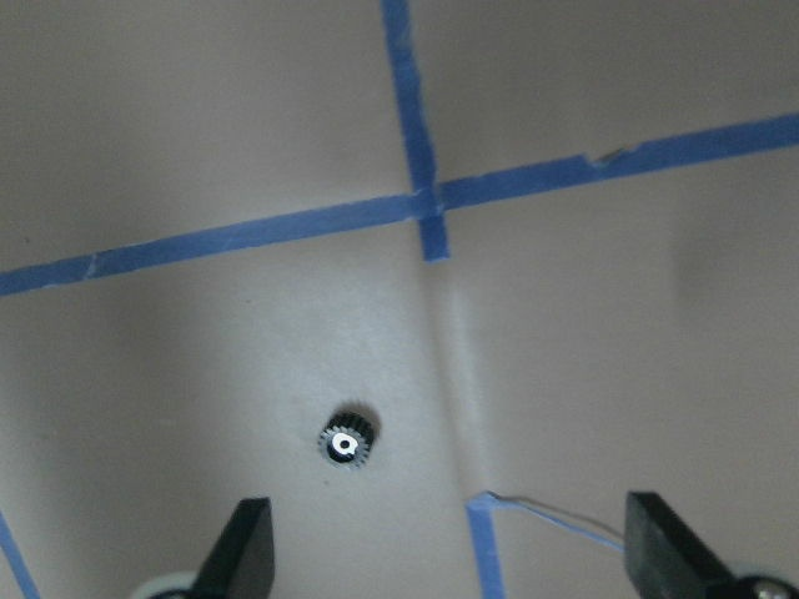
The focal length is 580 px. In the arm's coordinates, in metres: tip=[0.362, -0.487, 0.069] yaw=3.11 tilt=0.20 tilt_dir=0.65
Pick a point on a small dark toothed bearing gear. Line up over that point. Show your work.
Small dark toothed bearing gear: at (347, 436)
Going straight down, the gripper lands at: (460, 402)
Error right in the picture ≈ -0.046 m
Error up in the picture ≈ -0.014 m
Picture right, in the arm's axes = (cos(yaw), sin(yaw)) = (cos(3.11), sin(3.11)) = (-1.000, 0.032)
Picture up, in the arm's axes = (-sin(yaw), cos(yaw)) = (-0.032, -1.000)
Move = error right · picture right + error up · picture up = -0.046 · (-1.000, 0.032) + (-0.014) · (-0.032, -1.000) = (0.046, 0.013) m
Goal = tip + move = (0.362, -0.487) + (0.046, 0.013) = (0.408, -0.474) m
Length of the move = √(0.046² + 0.013²) = 0.048 m
Already lined up (within 0.02 m)? 0.048 ≥ 0.02, so no
